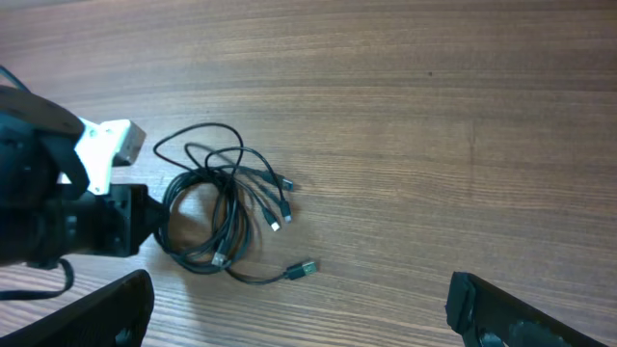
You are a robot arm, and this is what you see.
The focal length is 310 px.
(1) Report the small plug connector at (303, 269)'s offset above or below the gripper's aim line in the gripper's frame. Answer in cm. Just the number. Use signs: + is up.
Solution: -15.7
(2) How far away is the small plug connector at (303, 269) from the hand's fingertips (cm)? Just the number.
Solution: 24.2
